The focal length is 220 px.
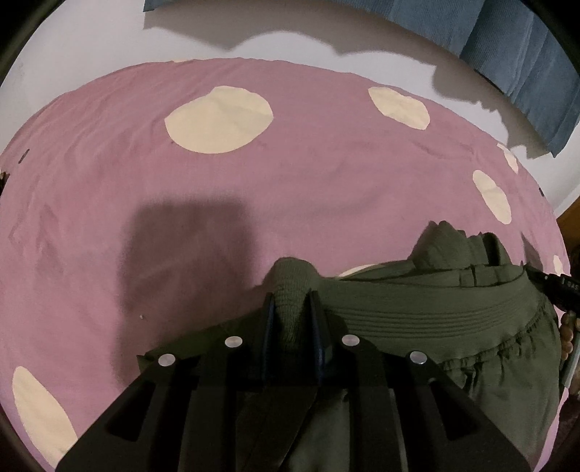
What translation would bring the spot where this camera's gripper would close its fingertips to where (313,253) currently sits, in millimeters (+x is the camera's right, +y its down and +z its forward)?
(14, -28, 9)

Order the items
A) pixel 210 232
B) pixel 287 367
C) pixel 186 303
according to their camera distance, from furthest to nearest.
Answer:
pixel 210 232 → pixel 186 303 → pixel 287 367

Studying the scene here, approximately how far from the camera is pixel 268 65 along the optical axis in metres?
0.252

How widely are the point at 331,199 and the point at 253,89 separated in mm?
163

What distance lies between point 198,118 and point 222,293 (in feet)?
0.526

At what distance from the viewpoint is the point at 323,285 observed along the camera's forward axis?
12.7 cm

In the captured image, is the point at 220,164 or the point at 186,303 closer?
the point at 186,303

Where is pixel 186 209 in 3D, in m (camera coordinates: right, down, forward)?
(-0.071, -0.023, 0.137)

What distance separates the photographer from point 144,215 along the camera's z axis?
0.129 m

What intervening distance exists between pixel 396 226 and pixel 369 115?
153mm

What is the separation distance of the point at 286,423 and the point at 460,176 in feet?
1.027

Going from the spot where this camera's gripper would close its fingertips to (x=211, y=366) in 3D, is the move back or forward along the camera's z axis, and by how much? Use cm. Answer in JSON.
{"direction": "back", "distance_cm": 7.1}

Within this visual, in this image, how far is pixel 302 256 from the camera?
138 mm

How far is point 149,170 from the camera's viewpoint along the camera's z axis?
0.143 m

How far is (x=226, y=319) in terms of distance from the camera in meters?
0.114

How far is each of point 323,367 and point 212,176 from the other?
14.2cm

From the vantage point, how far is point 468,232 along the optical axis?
179mm

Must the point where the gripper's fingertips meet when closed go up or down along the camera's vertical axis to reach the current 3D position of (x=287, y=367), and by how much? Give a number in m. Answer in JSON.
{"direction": "down", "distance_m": 0.019}

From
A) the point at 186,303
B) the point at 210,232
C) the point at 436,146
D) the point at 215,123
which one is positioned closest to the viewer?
the point at 186,303

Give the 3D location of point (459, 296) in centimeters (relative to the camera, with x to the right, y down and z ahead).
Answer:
(12.2, 3.9, 12.5)

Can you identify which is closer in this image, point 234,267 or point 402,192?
point 234,267

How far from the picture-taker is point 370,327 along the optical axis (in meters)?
0.116

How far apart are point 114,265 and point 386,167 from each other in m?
0.235

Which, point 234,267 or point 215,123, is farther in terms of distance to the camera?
point 215,123

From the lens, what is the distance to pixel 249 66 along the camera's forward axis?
24.2 cm

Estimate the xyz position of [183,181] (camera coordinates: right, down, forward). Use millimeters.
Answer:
(-79, -45, 146)

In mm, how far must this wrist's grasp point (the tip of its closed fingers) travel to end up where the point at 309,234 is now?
45
